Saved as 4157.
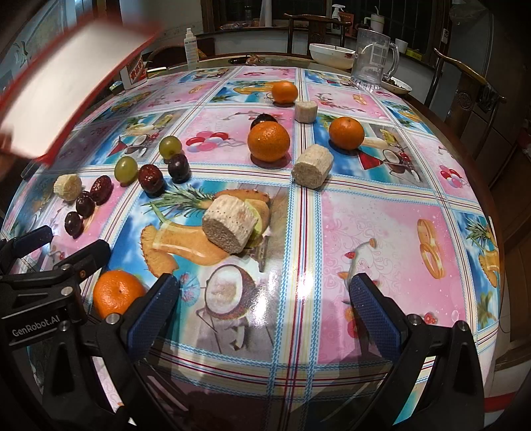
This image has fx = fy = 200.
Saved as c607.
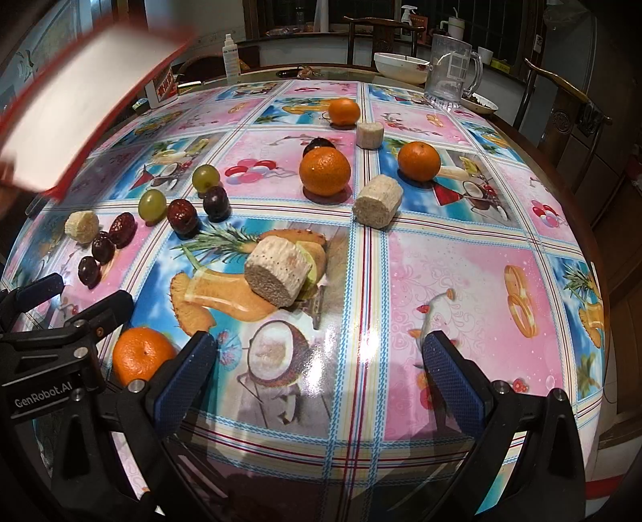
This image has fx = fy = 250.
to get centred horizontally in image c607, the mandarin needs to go left.
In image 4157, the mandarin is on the right.
